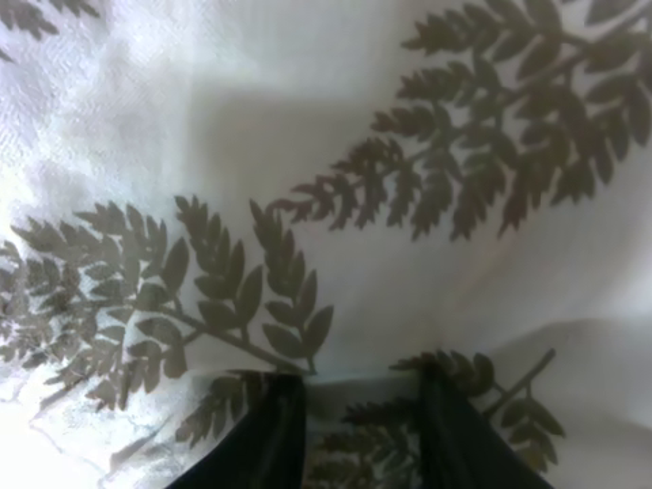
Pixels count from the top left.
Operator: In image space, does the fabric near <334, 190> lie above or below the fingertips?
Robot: above
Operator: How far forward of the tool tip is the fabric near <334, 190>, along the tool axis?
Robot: 0.6 centimeters
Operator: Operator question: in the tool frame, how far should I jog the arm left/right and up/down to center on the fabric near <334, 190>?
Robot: 0.5 centimeters left, then 4.6 centimeters up
